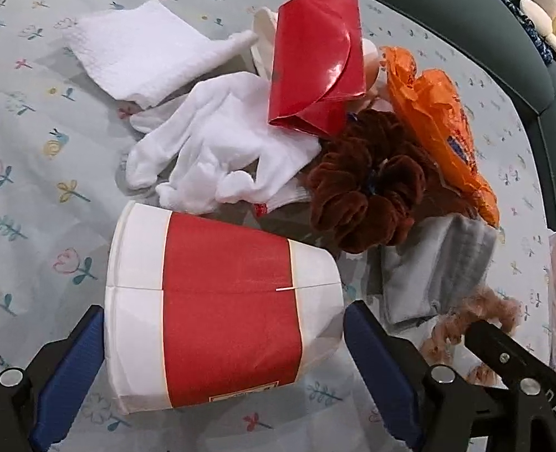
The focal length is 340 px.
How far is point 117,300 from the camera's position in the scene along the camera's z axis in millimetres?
103

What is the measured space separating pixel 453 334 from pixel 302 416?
0.303ft

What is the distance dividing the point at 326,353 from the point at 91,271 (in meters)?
0.117

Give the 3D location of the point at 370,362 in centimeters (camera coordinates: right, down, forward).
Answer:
(3.0, 4.3, 9.9)

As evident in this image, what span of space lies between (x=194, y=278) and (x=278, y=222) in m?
0.086

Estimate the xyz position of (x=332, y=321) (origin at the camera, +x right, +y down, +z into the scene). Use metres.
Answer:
(0.020, 0.034, 0.119)

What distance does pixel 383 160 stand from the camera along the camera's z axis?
181mm

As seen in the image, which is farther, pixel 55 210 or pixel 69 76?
pixel 69 76

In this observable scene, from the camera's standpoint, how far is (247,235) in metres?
0.127

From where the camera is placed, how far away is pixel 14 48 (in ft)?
0.558

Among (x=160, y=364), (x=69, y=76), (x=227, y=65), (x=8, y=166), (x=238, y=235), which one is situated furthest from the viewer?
(x=227, y=65)

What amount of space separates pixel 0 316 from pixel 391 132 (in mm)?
232

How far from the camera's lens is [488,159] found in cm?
29.9

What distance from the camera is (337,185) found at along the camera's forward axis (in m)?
0.167

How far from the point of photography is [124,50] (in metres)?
0.186

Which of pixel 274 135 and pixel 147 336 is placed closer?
pixel 147 336

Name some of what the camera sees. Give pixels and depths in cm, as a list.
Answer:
- white glove [223,140]: 16.8 cm
- white paper napkin [151,51]: 19.6 cm
- folded red envelope [314,62]: 16.5 cm
- dark brown velvet scrunchie [367,184]: 17.4 cm

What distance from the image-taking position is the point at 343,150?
6.81 inches
